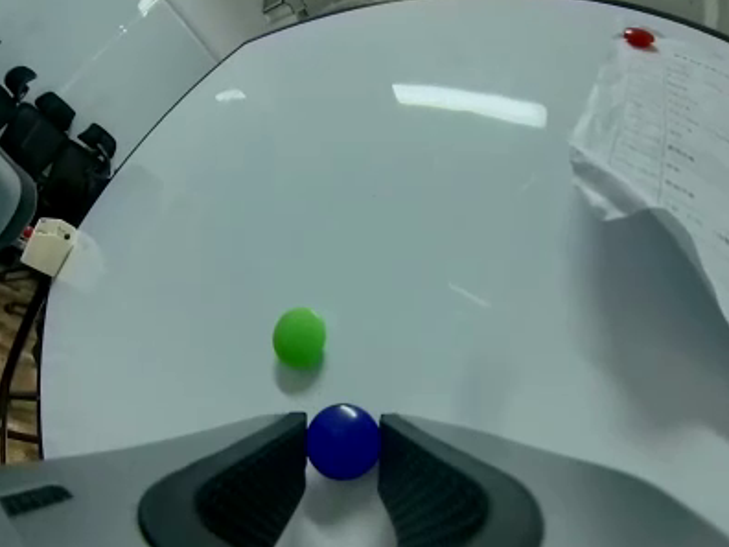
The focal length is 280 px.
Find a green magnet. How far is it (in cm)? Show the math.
Location: (299, 337)
Edges: (300, 308), (300, 371)
Size in the image = 371 - 308 = 63 px
Real size: about 3.0 cm
Distance from the camera = focal length * real size / size in the image = 280 * 3.0 / 63 = 13.3 cm
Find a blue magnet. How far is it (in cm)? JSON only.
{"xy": [345, 441], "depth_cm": 10.6}
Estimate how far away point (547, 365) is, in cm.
8.9
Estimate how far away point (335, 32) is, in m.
0.345
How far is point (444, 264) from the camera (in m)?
0.125
